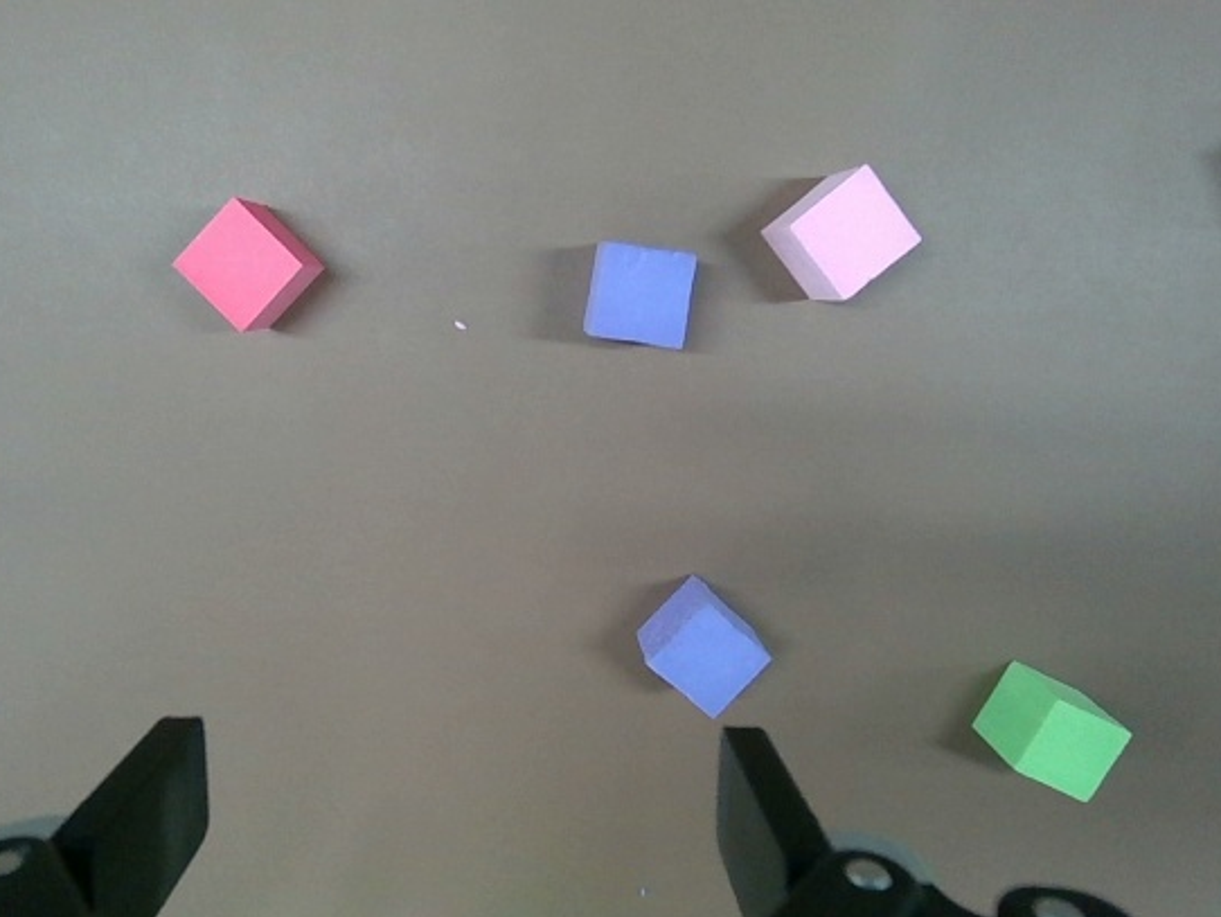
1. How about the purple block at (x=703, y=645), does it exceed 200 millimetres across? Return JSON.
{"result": false}
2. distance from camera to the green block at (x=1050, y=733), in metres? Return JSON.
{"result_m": 0.59}
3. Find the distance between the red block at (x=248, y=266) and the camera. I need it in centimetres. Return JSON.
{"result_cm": 55}
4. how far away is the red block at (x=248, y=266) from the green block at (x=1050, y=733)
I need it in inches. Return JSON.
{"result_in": 24}
